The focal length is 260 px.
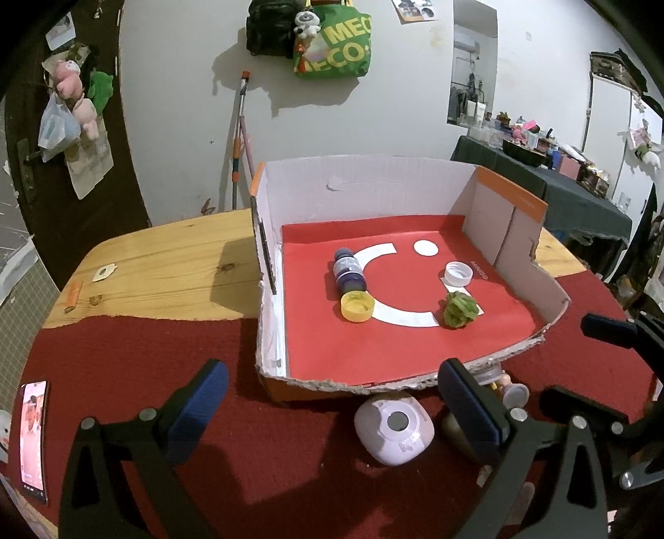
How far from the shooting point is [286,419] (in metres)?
0.163

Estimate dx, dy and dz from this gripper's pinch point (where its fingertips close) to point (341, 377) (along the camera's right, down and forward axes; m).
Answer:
(0.006, 0.032, 0.049)

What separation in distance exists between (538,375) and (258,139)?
134.3 centimetres

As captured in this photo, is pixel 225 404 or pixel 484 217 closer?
pixel 225 404

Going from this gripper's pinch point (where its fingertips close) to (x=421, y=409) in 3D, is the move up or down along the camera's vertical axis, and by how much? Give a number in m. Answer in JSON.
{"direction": "down", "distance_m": 0.045}

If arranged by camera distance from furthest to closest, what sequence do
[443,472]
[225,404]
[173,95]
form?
[173,95] → [225,404] → [443,472]

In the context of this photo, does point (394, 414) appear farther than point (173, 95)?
No

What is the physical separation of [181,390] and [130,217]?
1.540m

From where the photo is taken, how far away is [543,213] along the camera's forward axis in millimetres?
185

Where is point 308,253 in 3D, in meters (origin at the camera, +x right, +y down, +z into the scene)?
(-0.030, -0.039, 0.300)

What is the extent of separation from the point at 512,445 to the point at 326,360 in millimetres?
155

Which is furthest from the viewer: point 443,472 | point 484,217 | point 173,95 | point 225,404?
point 173,95

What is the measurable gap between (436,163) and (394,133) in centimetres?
106.7

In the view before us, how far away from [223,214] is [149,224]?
1.328 m

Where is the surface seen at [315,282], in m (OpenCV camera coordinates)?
(-0.019, -0.005, 0.265)

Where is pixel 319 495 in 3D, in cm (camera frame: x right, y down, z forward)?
(-0.8, 13.3, 12.2)

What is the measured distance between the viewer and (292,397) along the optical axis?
0.526ft

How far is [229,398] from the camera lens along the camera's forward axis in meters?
0.172

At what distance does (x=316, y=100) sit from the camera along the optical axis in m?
0.968

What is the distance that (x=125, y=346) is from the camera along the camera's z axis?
19.7cm

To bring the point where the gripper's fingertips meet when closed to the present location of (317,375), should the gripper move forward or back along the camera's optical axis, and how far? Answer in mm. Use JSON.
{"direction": "forward", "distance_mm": 51}

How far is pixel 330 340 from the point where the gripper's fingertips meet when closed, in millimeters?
78

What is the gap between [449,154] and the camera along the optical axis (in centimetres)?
118.8

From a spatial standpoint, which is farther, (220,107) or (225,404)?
(220,107)

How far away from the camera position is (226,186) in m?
1.222

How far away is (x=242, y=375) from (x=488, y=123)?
1.520m

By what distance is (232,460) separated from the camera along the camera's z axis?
13.7 centimetres
